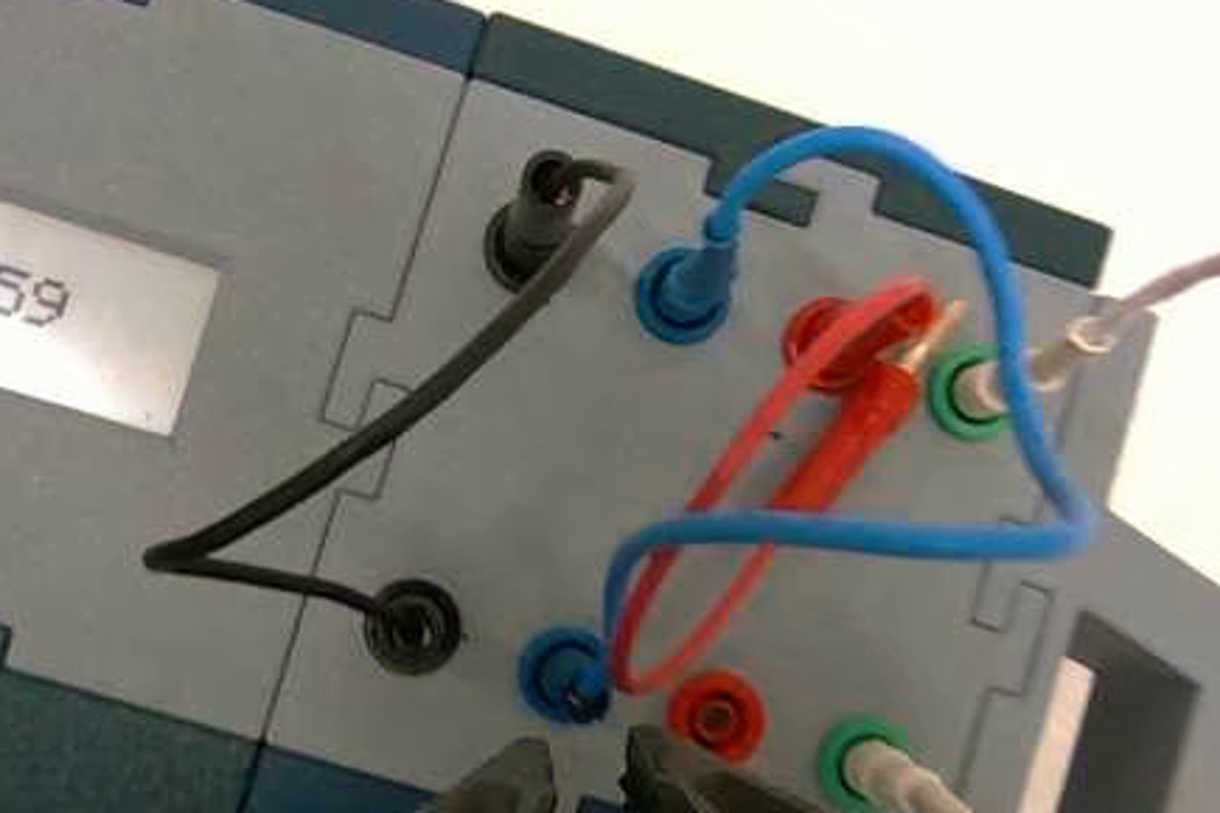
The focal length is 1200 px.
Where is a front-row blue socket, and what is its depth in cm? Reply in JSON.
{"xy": [565, 663], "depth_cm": 17.1}
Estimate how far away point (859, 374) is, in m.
0.169
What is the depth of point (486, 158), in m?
0.173
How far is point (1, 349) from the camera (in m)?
0.167
